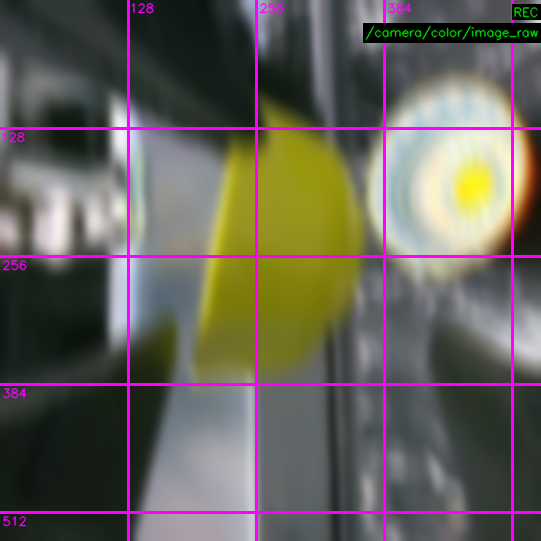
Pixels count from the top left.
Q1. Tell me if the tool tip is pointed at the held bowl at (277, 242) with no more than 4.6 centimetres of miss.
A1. Yes

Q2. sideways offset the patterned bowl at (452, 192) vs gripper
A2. Roughly 11.5 centimetres to the right for the patterned bowl at (452, 192).

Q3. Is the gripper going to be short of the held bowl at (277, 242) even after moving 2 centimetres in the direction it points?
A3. No

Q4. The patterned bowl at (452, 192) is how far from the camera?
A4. Approximately 33.3 centimetres.

